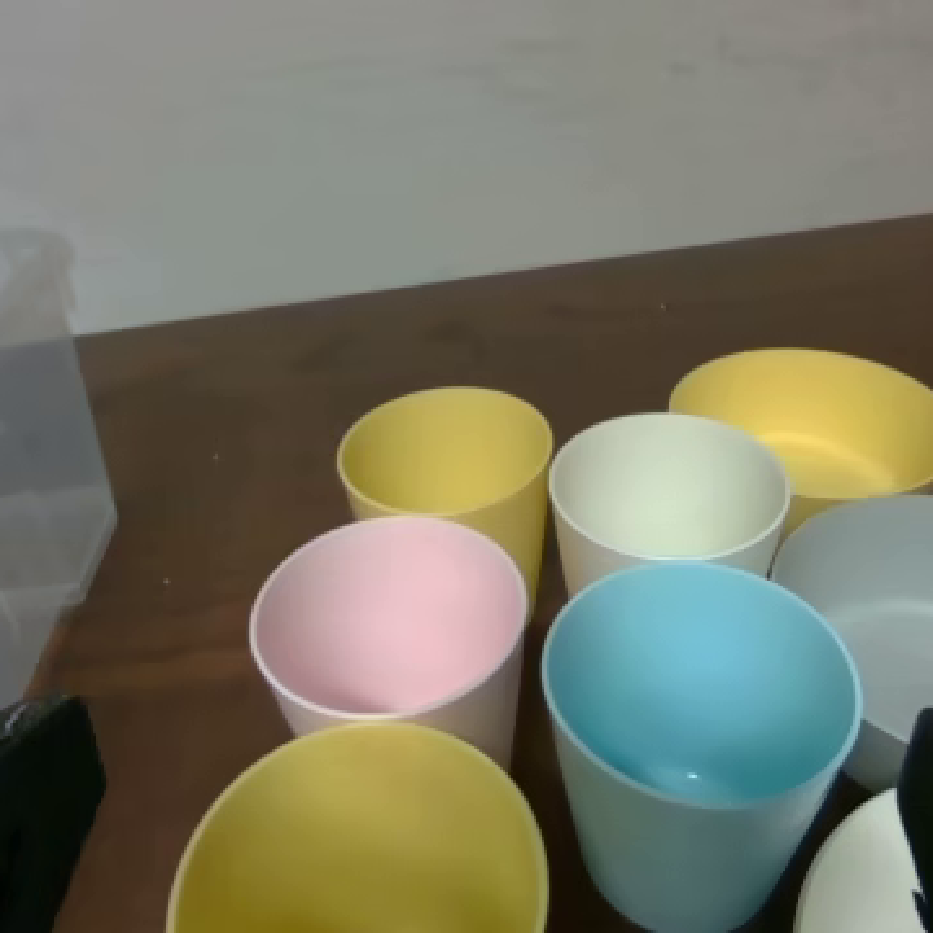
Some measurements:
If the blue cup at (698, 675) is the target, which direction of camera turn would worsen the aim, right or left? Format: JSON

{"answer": "left"}

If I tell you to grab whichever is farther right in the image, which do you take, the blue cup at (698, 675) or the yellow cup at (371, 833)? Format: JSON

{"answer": "the blue cup"}

